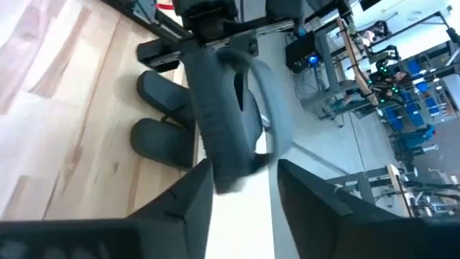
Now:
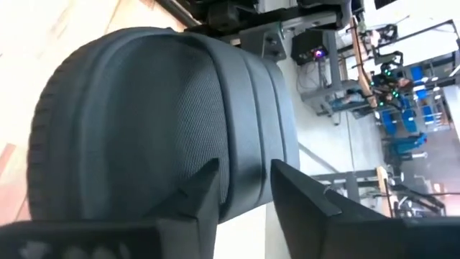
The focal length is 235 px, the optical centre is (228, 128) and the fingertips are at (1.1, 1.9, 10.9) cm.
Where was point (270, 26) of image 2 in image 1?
[248, 34]
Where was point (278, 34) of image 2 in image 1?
[256, 39]
